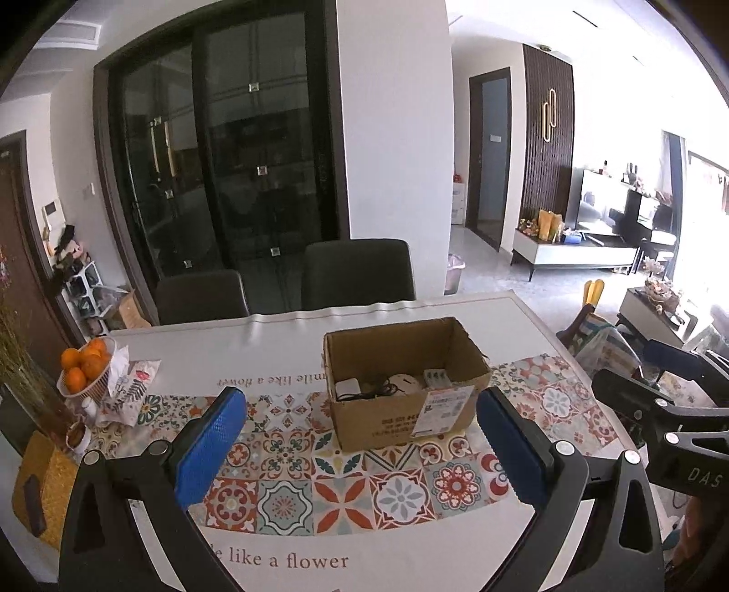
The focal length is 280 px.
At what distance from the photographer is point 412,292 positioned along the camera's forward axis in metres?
0.954

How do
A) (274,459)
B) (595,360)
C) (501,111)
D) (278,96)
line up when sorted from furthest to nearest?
(501,111) → (278,96) → (595,360) → (274,459)

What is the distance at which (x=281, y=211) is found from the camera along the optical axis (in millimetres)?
1519

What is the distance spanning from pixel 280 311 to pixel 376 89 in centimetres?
151.6

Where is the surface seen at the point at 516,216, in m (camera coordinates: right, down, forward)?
(1.549, -0.939, 2.389)

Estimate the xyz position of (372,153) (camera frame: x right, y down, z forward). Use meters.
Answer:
(0.058, -0.811, 1.296)

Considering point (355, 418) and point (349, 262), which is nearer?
point (355, 418)

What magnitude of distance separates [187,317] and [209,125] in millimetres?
1151

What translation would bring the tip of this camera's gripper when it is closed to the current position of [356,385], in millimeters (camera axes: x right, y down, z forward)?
(-9, 108, 382)

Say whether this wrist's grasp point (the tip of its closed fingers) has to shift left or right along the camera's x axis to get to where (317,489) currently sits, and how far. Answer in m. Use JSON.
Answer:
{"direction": "left", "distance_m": 0.071}

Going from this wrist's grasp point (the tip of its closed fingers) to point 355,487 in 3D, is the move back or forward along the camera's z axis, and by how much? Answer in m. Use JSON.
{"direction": "forward", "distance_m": 0.252}

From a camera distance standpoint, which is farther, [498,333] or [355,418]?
[498,333]

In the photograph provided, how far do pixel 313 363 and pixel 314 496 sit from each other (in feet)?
1.012

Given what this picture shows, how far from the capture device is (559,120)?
1737 millimetres

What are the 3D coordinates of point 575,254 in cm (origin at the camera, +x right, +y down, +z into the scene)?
(215.1, -55.5, 218.4)

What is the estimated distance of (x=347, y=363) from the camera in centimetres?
50.8

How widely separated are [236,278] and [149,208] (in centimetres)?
132.7

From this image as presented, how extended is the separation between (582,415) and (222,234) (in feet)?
6.130

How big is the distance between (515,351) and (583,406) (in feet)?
0.744

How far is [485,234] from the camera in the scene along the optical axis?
10.909 ft

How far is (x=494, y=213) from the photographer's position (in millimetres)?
3232

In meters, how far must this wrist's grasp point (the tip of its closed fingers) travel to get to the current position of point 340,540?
0.350

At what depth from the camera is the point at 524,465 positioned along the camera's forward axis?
0.067 metres

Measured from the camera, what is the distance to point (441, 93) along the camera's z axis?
1118 mm

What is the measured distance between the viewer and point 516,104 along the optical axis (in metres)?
1.840

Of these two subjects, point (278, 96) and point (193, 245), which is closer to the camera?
point (278, 96)

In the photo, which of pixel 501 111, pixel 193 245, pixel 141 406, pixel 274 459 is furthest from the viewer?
pixel 501 111
